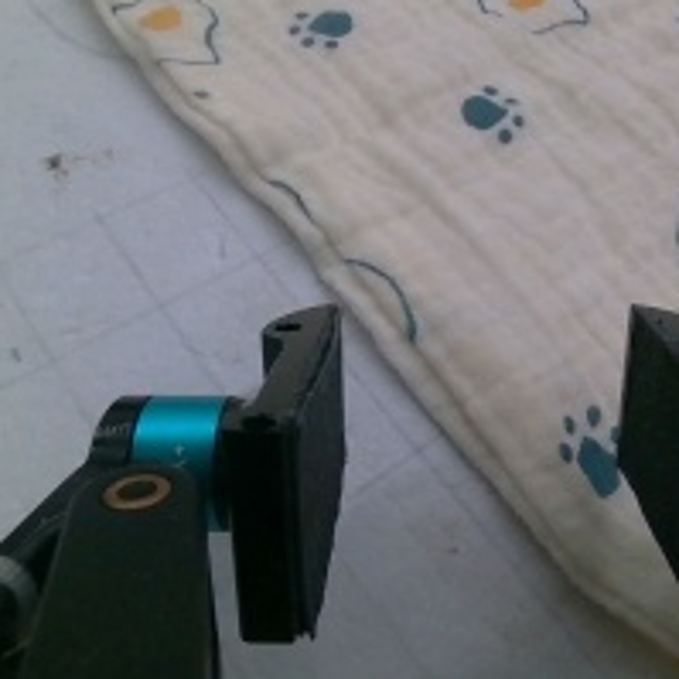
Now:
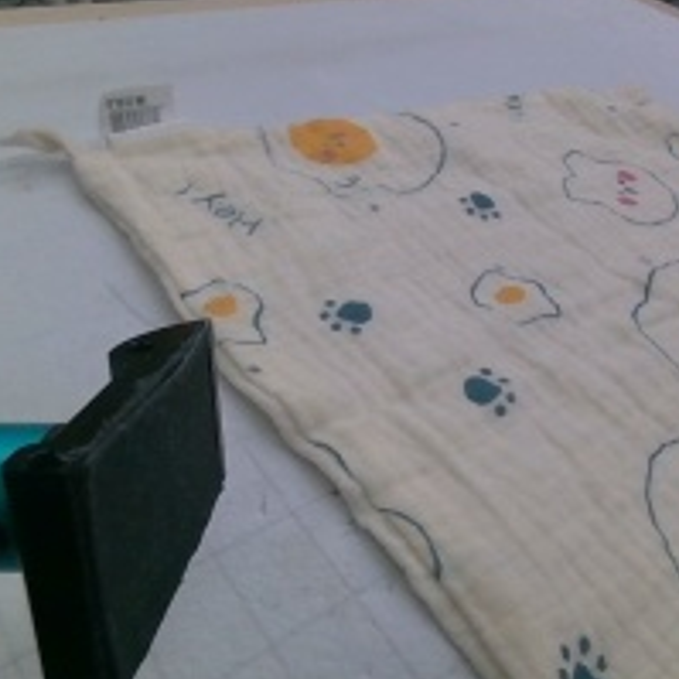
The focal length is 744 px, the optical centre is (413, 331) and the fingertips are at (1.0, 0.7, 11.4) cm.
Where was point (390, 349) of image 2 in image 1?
[373, 67]
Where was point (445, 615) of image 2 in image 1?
[420, 385]
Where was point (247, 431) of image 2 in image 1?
[198, 168]
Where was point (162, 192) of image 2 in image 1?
out of view
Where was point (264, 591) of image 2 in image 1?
[222, 345]
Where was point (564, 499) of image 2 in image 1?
[577, 243]
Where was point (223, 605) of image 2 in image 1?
[172, 361]
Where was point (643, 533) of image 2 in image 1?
[671, 283]
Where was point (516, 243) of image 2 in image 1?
out of view
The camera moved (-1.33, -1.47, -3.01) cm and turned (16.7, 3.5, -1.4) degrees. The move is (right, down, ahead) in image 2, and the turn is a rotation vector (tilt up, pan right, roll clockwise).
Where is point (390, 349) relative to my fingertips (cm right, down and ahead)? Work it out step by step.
Same point in image 1: (373, 67)
Lens distortion: small
With the camera's turn undone = (373, 67) rotated by (-16.7, -3.5, 1.4) degrees = (334, 292)
Parallax in y = 292 - 349 = -57 px
Pixels from centre = 292 - 331 = -39 px
Depth = (focal length * move down - pixels from centre * move ahead) / parallax = (744 * (-1.47) - (-39) * (-3.01)) / (-57) = (-1093.68 - 117.39) / (-57) = -1211.07 / (-57) = 21.2 cm
Right of the camera = (x - centre x) * depth / focal length = (390 - 413) * 21.2 / 744 = -0.7 cm
Down from the camera = (y - centre y) * depth / focal length = (349 - 331) * 21.2 / 744 = 0.5 cm
From the fingertips = (right, down, depth) - fingertips = (-0.7, 0.5, 21.2) - (1.0, 0.7, 11.4) = (-1.7, -0.2, 9.8) cm
If I closed now, would that point be between the fingertips? no
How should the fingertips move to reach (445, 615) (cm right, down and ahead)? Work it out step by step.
Same point in image 1: (420, 385)
Lens distortion: small
With the camera's turn undone = (420, 385) rotated by (-16.7, -3.5, 1.4) degrees = (369, 614)
Parallax in x = 369 - 445 = -76 px
Pixels from centre = 369 - 413 = -44 px
Depth = (focal length * move right - pixels from centre * move ahead) / parallax = (744 * (-1.33) - (-44) * (-3.01)) / (-76) = (-989.52 - 132.44) / (-76) = -1121.96 / (-76) = 14.8 cm
Right of the camera = (x - centre x) * depth / focal length = (445 - 413) * 14.8 / 744 = 0.6 cm
Down from the camera = (y - centre y) * depth / focal length = (615 - 331) * 14.8 / 744 = 5.6 cm
From the fingertips = (right, down, depth) - fingertips = (0.6, 5.6, 14.8) - (1.0, 0.7, 11.4) = (-0.4, 4.9, 3.4) cm
If I closed now, would that point be between the fingertips? no
